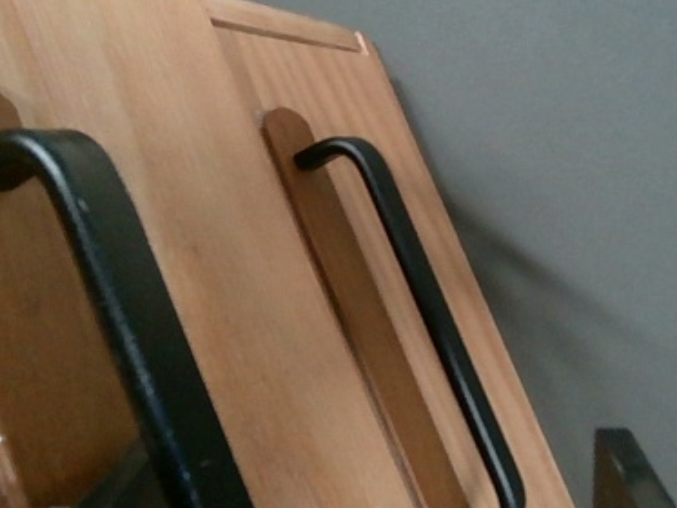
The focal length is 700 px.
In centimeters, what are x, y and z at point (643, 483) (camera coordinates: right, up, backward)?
(5.0, -3.8, -11.2)

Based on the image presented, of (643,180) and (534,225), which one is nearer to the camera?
(643,180)

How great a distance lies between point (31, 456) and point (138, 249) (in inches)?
1.87

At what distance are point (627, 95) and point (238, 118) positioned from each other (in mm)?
199

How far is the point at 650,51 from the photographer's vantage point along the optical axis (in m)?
0.323

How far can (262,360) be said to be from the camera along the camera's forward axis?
0.712ft

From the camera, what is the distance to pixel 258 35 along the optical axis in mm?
297

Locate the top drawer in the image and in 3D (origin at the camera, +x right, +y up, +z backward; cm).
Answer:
[91, 58], at (-7.1, 5.7, -20.8)

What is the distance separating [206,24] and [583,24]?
0.632 feet

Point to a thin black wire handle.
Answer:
(109,276)

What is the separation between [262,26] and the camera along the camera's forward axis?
30.4 cm

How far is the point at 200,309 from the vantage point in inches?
8.09

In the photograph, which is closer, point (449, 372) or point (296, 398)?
point (296, 398)

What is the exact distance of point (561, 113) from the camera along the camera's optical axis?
352mm

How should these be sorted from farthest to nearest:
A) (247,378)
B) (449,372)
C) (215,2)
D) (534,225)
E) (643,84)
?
(534,225) > (643,84) > (215,2) > (449,372) > (247,378)

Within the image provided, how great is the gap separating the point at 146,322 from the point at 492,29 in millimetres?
293

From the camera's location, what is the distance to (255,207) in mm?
242

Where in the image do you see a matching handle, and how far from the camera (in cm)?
(431, 311), 25.6 cm

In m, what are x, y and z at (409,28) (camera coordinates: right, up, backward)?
(0.040, 0.129, -0.389)

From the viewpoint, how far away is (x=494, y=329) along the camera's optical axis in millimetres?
384
